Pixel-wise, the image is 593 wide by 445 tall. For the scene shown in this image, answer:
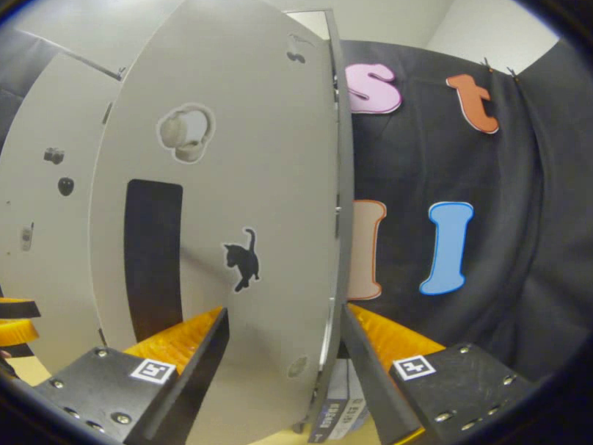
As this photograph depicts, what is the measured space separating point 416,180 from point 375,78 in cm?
38.4

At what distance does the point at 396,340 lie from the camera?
0.098 m

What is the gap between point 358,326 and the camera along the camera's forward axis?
12.0cm

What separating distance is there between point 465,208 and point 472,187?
0.253ft

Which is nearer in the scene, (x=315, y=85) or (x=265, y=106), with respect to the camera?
(x=265, y=106)

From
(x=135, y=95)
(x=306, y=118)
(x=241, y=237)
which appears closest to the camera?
(x=135, y=95)

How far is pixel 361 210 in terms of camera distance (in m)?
0.610

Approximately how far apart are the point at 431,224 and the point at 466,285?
0.266 meters

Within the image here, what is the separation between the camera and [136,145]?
4.82 inches

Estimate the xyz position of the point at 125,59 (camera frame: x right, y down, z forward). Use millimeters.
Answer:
(-842, -916, 651)

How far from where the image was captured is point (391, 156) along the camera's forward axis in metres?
0.590

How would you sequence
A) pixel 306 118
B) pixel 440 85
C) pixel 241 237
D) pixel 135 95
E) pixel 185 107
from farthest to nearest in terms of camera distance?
pixel 440 85 → pixel 306 118 → pixel 241 237 → pixel 185 107 → pixel 135 95

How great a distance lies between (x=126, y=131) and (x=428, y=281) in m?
0.742

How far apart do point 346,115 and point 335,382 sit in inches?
19.66

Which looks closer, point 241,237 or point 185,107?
point 185,107

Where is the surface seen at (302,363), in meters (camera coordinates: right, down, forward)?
(0.010, 0.209, 0.255)

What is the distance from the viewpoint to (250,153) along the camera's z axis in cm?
19.6

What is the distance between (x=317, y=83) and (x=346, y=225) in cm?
21.6

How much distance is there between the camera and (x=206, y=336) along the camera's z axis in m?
0.105

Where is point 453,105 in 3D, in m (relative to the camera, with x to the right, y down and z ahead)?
(0.517, -0.414, 0.540)

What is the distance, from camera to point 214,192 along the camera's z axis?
6.81 inches

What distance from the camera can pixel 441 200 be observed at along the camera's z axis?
1.876ft

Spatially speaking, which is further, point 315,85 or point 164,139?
point 315,85
